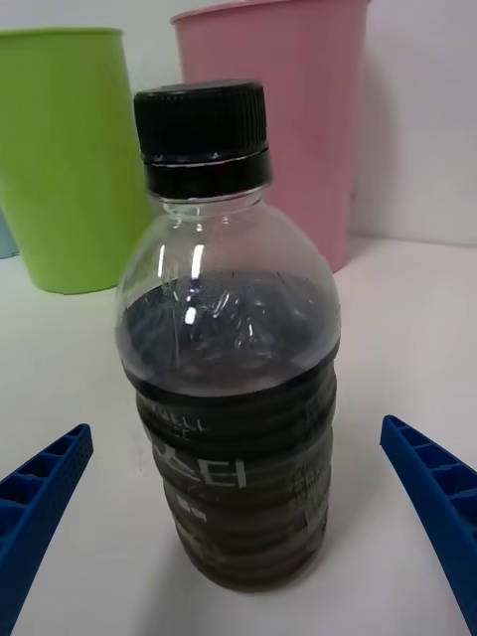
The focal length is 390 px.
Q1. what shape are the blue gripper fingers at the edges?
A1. tapered, pointed wedges

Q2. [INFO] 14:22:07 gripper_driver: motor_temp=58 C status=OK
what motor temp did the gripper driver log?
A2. The gripper driver logged a motor temp of 58 C.

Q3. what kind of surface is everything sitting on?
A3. a plain white surface

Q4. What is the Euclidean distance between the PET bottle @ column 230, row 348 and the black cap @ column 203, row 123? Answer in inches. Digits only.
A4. 1.9

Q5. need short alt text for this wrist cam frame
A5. Dark drink bottle between blue gripper fingers

